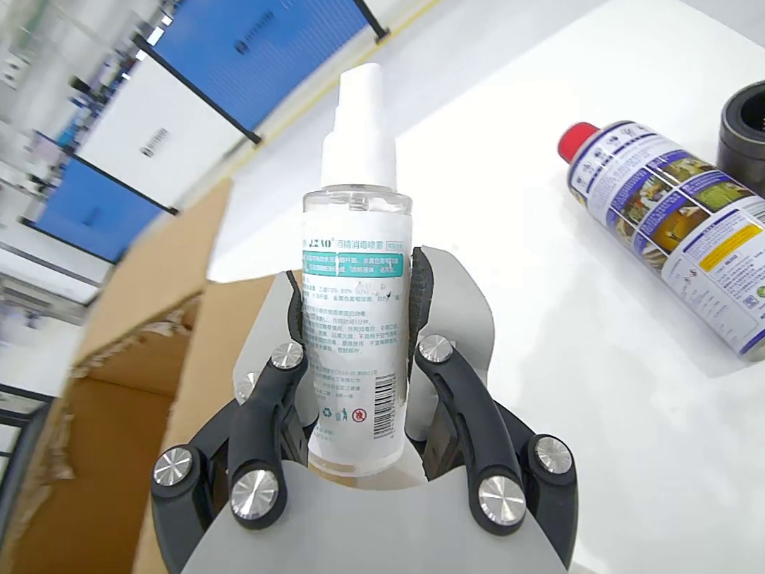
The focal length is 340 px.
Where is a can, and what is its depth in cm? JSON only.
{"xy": [706, 237], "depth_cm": 16.2}
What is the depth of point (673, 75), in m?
0.284
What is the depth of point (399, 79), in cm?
213.7
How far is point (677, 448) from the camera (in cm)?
17.9
